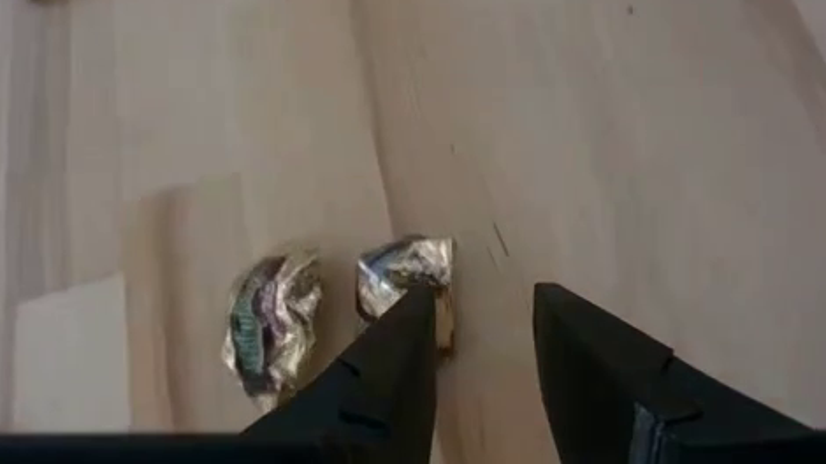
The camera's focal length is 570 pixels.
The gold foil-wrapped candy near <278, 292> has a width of 2.5 cm.
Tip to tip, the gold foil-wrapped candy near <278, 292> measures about 4.2 cm.
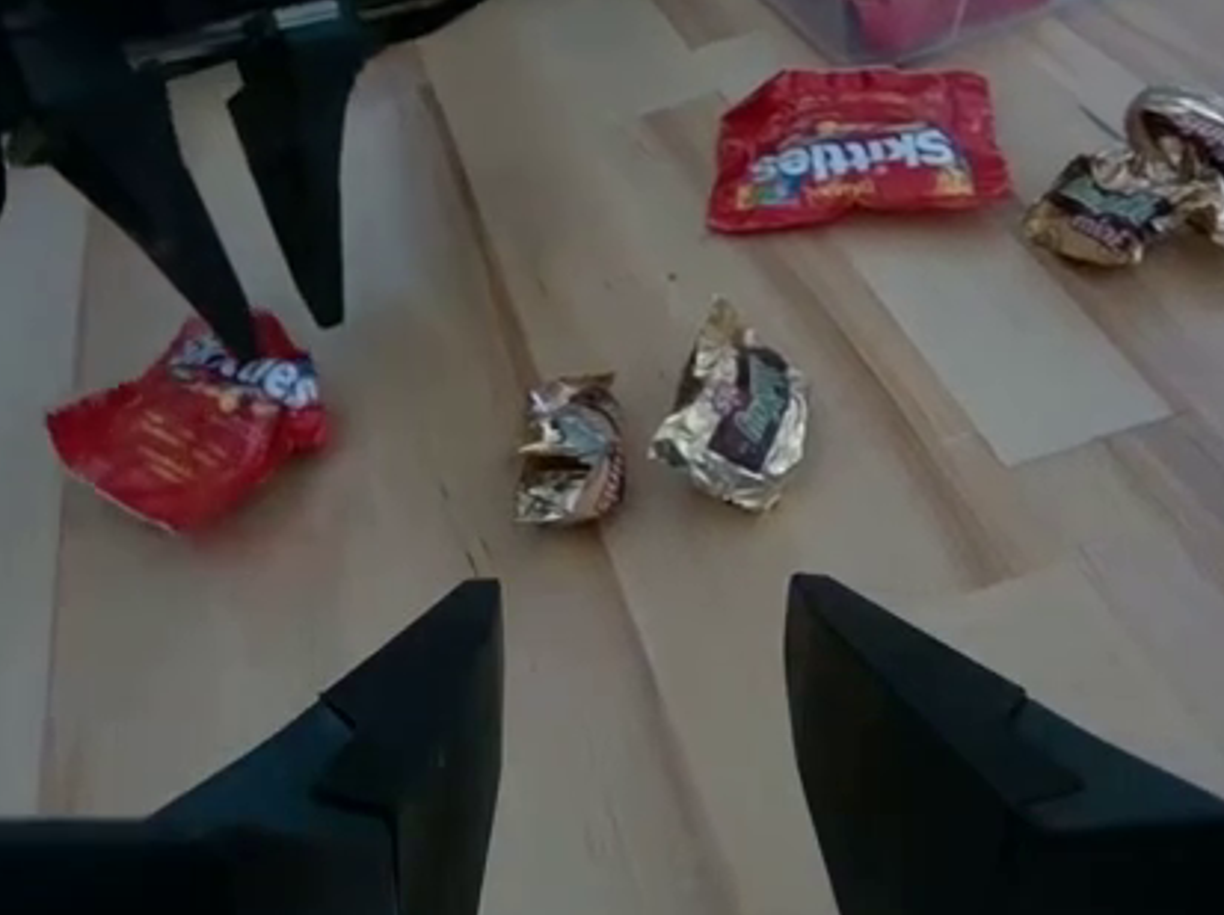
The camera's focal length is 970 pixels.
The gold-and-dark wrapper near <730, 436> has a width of 3.0 cm.
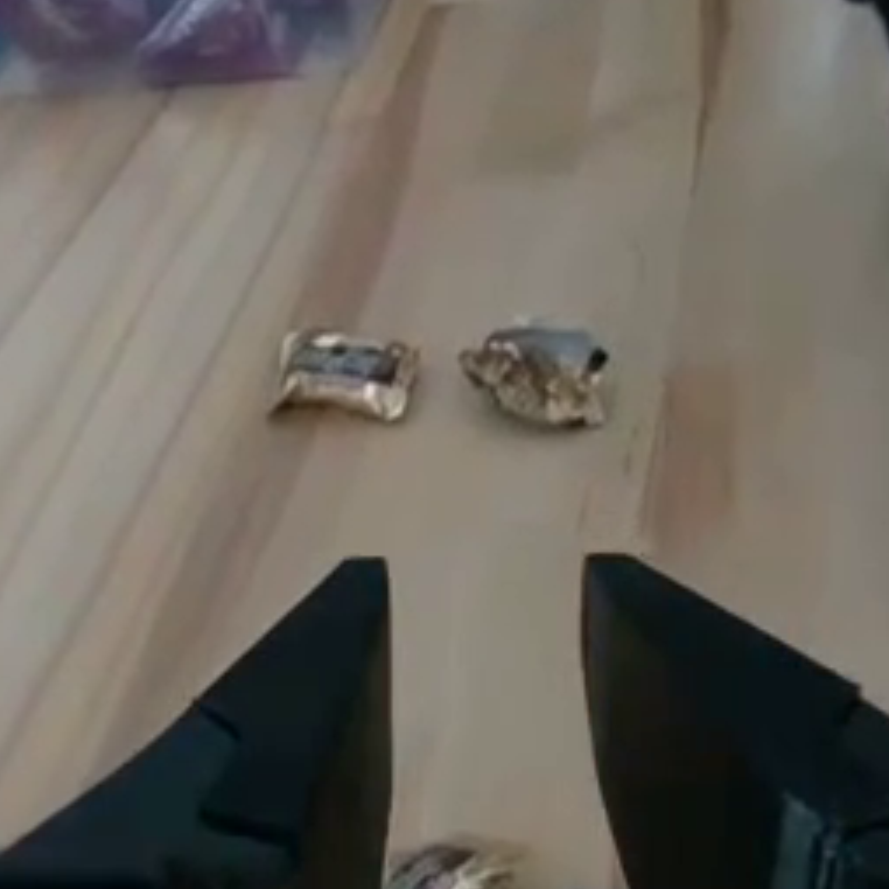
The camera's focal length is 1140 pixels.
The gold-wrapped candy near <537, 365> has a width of 4.2 cm.
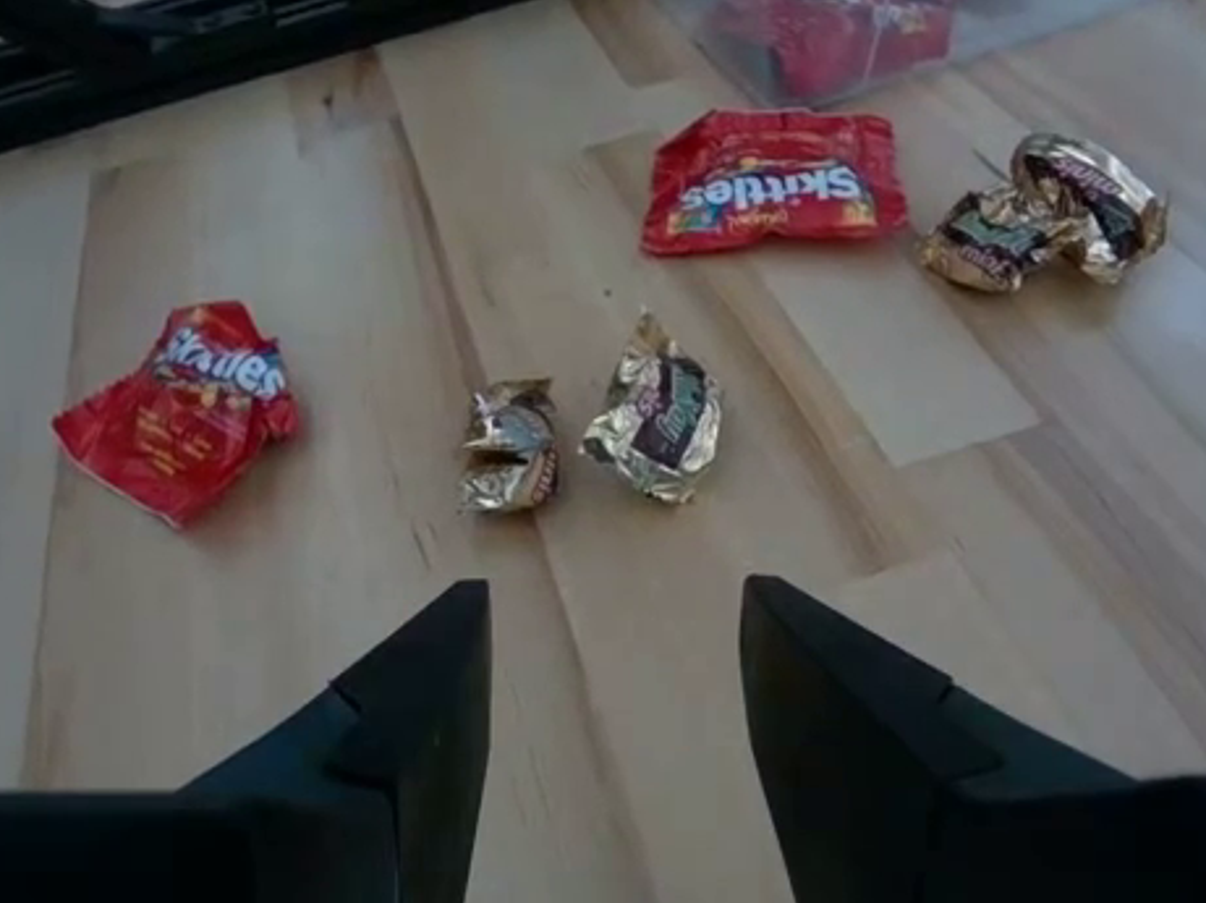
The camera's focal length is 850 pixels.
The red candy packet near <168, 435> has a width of 6.5 cm.
